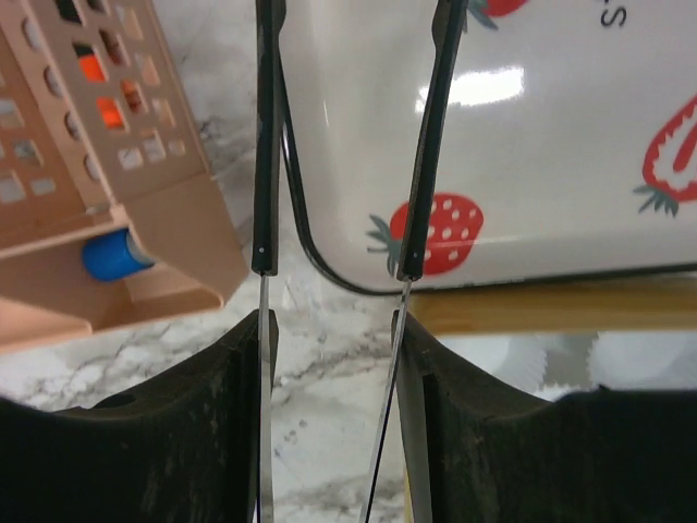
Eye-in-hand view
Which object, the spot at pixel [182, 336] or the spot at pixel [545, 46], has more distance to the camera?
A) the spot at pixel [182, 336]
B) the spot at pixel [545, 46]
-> A)
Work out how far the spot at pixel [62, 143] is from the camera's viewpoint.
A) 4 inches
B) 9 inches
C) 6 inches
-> B)
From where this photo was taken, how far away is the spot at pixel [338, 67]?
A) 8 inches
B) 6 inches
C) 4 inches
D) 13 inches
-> A)
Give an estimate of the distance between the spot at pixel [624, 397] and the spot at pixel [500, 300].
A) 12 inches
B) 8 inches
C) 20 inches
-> B)
